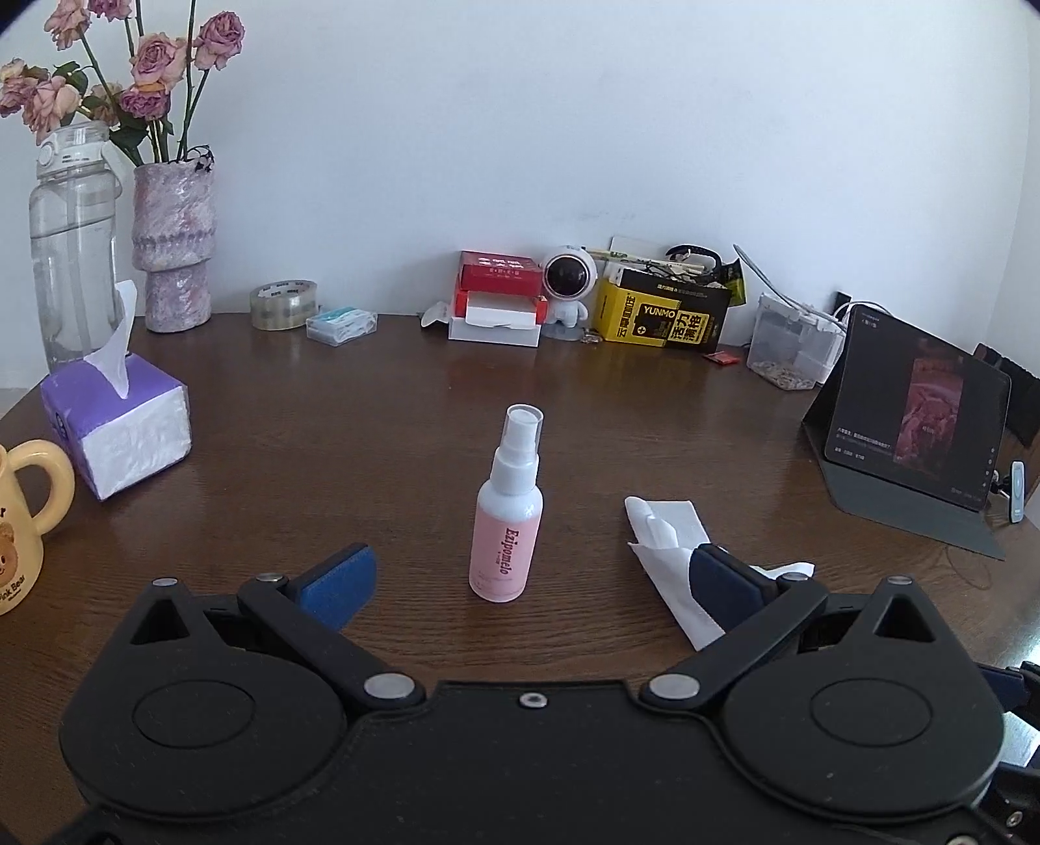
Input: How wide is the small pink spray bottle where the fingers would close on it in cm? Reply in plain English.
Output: Best guess: 3.2 cm.
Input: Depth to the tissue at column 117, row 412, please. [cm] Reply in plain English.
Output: 24.1 cm or so.
